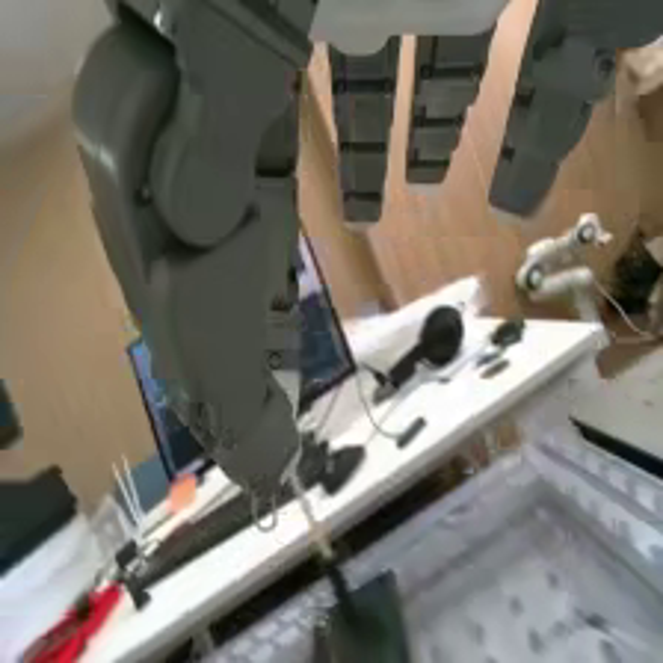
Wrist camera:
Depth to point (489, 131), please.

About 260.1 cm.

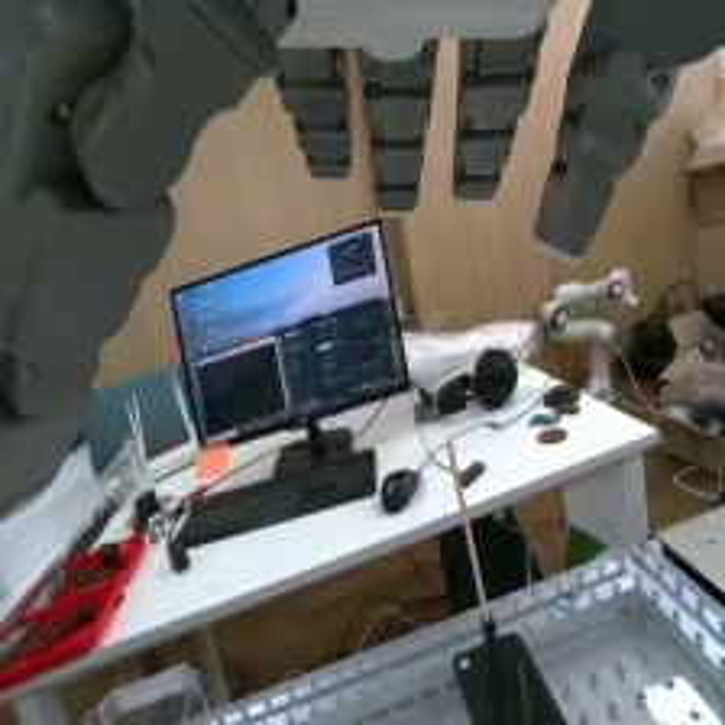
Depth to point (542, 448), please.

About 86.0 cm.

